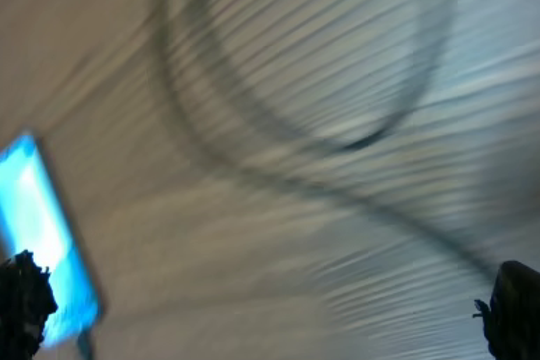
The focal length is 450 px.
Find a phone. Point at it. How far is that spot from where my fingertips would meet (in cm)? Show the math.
Where the fingertips would meet: pixel (273, 281), depth ~ 9.5 cm
Phone: pixel (17, 187), depth ~ 37.8 cm
Forward = object depth - fingertip depth = 37.8 - 9.5 = 28.3 cm
Right of the fingertips ~ -21.6 cm
Down from the fingertips ~ 2.6 cm
Distance = sqrt(forward**2 + right**2 + down**2) = sqrt(28.3**2 + (-21.6)**2 + 2.6**2) = 35.7 cm
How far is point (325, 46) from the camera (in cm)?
26.2
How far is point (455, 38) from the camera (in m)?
0.231
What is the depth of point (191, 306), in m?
0.315
